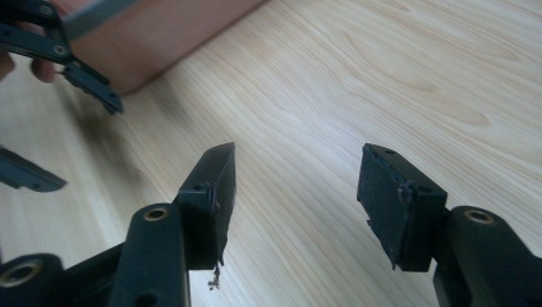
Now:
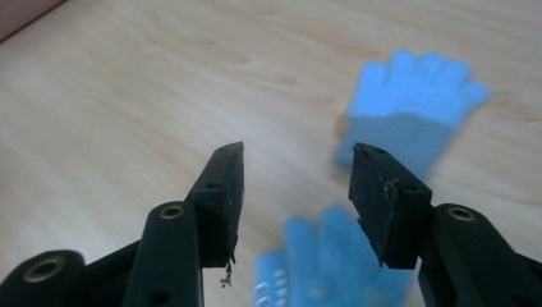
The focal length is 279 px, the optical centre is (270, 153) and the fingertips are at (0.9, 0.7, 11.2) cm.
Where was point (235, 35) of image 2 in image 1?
[462, 82]
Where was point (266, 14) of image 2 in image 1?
[505, 58]
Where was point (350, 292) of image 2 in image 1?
out of view
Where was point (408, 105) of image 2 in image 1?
out of view
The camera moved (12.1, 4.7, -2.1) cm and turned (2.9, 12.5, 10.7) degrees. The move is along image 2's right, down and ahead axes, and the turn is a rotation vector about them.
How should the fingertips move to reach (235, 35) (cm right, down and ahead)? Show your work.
Match in image 1: (462, 82)
Lens distortion: small
Without the rotation = (462, 82) rotated by (-2.9, -12.5, -10.7) degrees = (369, 79)
Disparity in x = 369 - 235 = 134 px
Pixels from centre = 369 - 270 = 99 px
Depth = (focal length × move right - pixels from centre × move ahead) / disparity = (279 × 12.1 - 99 × (-2.1)) / 134 = (3375.9 - (-207.9)) / 134 = 3583.8 / 134 = 26.7 cm
Right of the camera = (x - centre x) × depth / focal length = (235 - 270) × 26.7 / 279 = -3.3 cm
Down from the camera = (y - centre y) × depth / focal length = (35 - 153) × 26.7 / 279 = -11.3 cm
Offset = (right, down, depth) - fingertips = (-3.3, -11.3, 26.7) - (0.9, 0.7, 11.2) = (-4.2, -12.0, 15.5) cm
Between the fingers? no
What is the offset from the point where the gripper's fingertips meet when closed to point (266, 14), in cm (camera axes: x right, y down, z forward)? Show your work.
Match in image 1: (505, 58)
Lens distortion: small
Without the rotation = (505, 58) rotated by (-2.9, -12.5, -10.7) degrees = (397, 54)
Disparity in x = 397 - 266 = 131 px
Pixels from centre = 397 - 270 = 127 px
Depth = (focal length × move right - pixels from centre × move ahead) / disparity = (279 × 12.1 - 127 × (-2.1)) / 131 = (3375.9 - (-266.7)) / 131 = 3642.6 / 131 = 27.8 cm
Right of the camera = (x - centre x) × depth / focal length = (266 - 270) × 27.8 / 279 = -0.4 cm
Down from the camera = (y - centre y) × depth / focal length = (14 - 153) × 27.8 / 279 = -13.9 cm
Offset = (right, down, depth) - fingertips = (-0.4, -13.9, 27.8) - (0.9, 0.7, 11.2) = (-1.3, -14.6, 16.6) cm
Between the fingers? no
